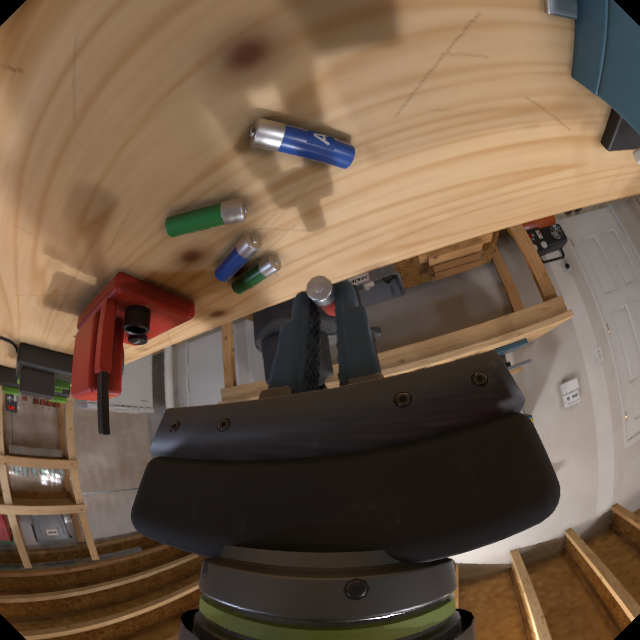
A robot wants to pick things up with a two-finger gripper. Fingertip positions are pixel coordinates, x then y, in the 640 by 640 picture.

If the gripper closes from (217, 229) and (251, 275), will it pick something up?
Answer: No

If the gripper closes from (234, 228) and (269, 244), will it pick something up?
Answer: Yes

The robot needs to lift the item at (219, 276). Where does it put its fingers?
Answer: [[211, 273], [268, 233]]

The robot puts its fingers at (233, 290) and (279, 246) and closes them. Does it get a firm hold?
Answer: Yes

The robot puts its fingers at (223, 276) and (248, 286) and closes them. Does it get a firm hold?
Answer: Yes

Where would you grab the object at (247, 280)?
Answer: [[228, 286], [284, 251]]

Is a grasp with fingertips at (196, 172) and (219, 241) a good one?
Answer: Yes

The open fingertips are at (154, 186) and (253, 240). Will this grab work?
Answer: No

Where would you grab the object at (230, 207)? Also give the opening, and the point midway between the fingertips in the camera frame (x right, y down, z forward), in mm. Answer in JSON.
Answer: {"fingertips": [[197, 192], [215, 229]], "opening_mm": 34, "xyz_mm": [-67, -64, 137]}

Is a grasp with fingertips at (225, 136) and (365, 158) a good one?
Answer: Yes

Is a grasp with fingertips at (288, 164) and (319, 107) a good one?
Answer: Yes

